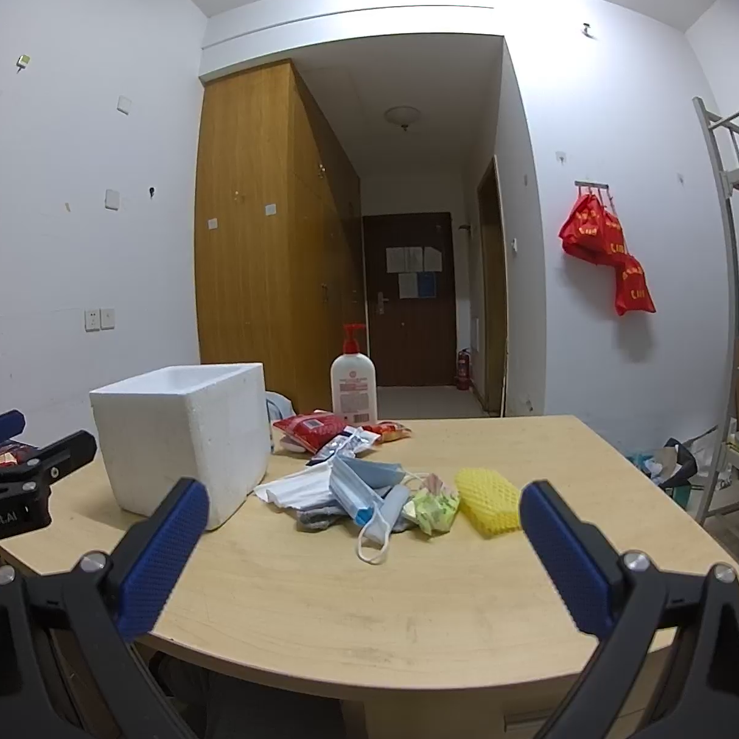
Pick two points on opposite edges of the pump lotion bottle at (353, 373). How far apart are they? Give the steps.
Real span ≈ 8.1 cm
Endpoints: (330, 375), (375, 373)
Span in the image = √((375 - 330)² + (375 - 373)²) = 45 px
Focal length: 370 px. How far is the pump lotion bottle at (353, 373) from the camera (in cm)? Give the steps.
Distance = focal length · real span / span in the image = 370 · 8.1 / 45 = 66.6 cm
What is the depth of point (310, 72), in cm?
182.9
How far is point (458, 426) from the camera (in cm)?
70.2
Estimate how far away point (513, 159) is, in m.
1.816
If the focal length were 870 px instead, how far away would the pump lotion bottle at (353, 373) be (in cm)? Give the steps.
Distance = focal length · real span / span in the image = 870 · 8.1 / 45 = 156.6 cm
